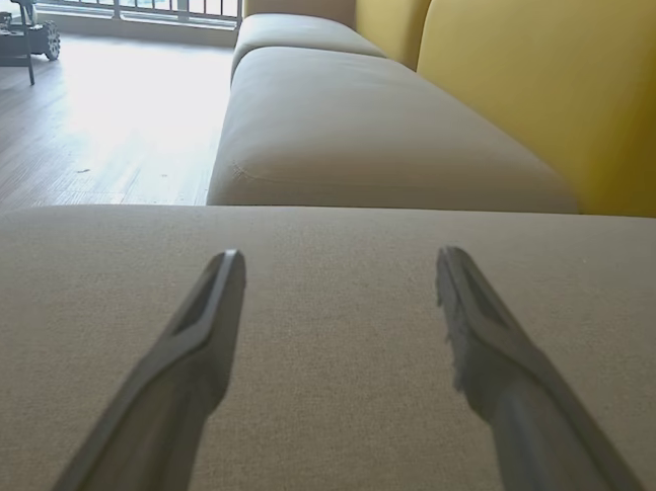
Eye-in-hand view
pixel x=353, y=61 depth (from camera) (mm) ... 1371
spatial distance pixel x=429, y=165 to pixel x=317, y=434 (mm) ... 540
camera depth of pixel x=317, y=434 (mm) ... 275
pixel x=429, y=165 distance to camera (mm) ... 742
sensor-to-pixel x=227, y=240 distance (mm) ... 443
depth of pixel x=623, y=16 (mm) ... 731
